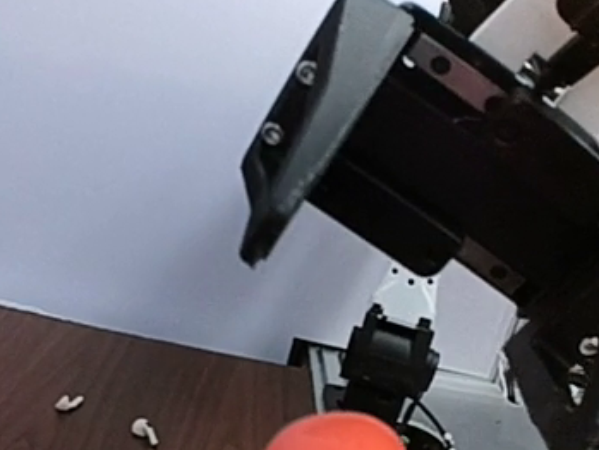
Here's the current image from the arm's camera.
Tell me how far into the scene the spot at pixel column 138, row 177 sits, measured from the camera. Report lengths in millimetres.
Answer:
721 mm.
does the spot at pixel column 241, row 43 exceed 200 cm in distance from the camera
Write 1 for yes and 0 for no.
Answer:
0
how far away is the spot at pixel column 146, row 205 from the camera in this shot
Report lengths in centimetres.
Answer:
72.9 cm.
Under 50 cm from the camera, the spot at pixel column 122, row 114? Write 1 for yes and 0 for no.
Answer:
0
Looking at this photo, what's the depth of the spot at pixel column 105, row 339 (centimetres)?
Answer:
66.9 cm.
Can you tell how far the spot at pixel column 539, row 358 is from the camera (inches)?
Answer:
6.1 in.
